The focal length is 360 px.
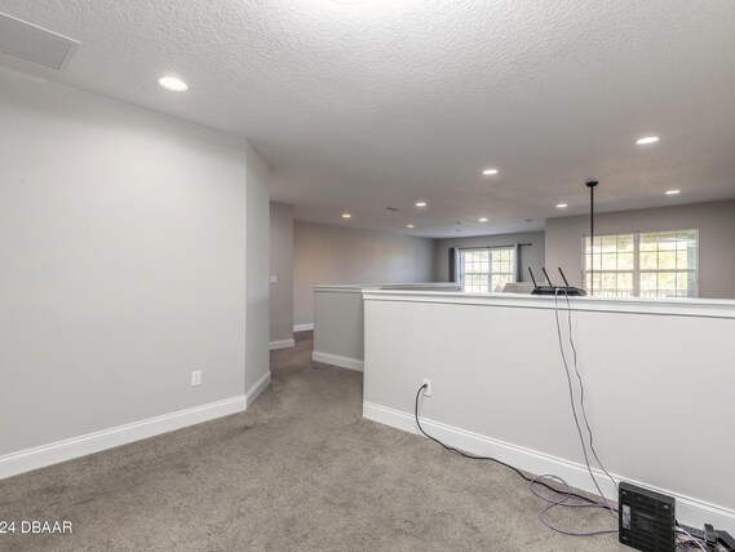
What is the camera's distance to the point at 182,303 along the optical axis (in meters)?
3.00

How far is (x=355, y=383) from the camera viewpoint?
13.6ft

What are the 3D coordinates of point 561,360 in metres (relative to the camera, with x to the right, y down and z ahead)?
(1.12, 0.49, 2.05)

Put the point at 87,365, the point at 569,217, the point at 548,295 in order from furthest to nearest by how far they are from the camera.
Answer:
the point at 569,217, the point at 87,365, the point at 548,295

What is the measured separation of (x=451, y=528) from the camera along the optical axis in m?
1.71

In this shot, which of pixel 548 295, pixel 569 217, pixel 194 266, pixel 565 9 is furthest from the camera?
pixel 569 217

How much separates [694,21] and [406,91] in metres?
1.51

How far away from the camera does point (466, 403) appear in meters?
2.47

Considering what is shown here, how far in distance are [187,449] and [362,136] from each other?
2.81 meters

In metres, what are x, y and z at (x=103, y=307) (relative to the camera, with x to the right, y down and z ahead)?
(-1.85, 0.22, 2.63)

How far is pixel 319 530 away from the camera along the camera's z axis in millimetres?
1724

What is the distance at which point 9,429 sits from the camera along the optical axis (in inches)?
90.5

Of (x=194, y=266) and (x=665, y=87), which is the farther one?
(x=194, y=266)

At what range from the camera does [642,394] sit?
1.79m

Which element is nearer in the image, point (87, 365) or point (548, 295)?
point (548, 295)

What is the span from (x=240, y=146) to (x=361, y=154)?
3.75 ft

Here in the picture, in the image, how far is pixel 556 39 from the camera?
1852 mm

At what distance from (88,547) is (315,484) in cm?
104

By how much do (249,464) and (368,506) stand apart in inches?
34.7

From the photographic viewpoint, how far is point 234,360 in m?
3.28

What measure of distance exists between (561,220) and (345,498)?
23.0 feet

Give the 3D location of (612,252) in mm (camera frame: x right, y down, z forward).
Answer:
(4703, -442, 6730)

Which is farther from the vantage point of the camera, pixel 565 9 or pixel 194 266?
pixel 194 266
